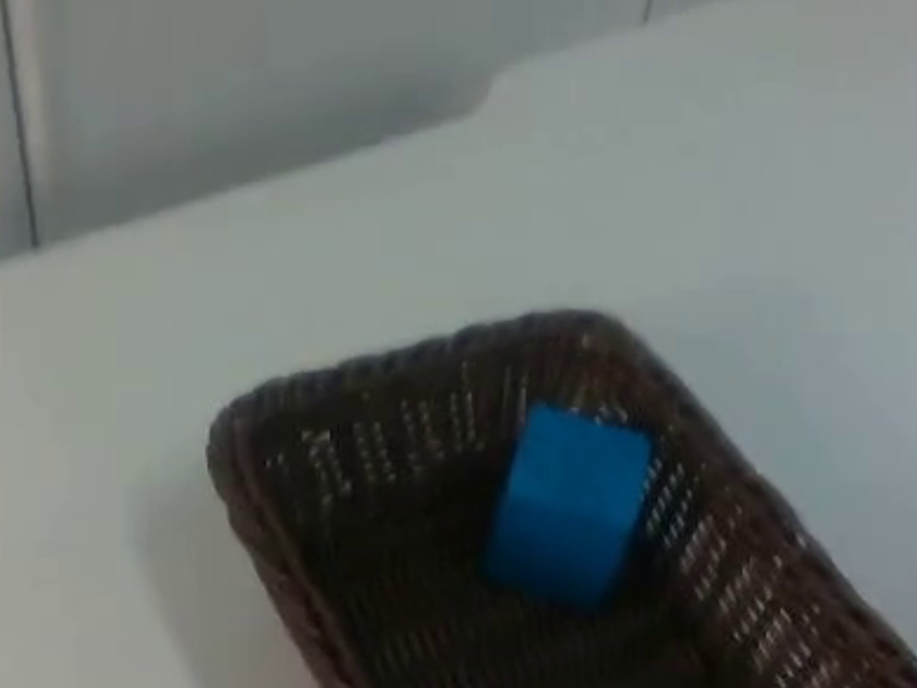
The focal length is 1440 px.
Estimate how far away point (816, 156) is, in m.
0.81
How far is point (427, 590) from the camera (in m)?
0.57
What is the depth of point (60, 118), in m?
0.69
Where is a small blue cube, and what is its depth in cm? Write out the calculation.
Pixel: (571, 505)
Opposite edges: (544, 596), (594, 422)
Apparent span = sqrt((594 - 544)^2 + (596 - 422)^2) = 181 px
Physical span ≈ 7.1 cm
Distance from the camera = focal length * physical span / apparent span = 1440 * 7.1 / 181 = 56.5 cm
